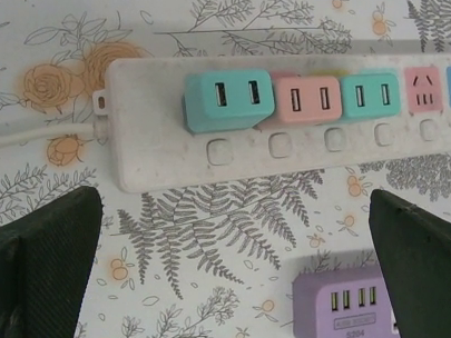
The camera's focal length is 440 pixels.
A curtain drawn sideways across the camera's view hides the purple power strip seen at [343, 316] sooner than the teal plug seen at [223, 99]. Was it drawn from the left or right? Right.
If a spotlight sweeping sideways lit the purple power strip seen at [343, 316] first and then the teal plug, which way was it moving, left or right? Left.
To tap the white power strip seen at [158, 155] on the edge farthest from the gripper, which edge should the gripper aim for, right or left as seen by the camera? Left.
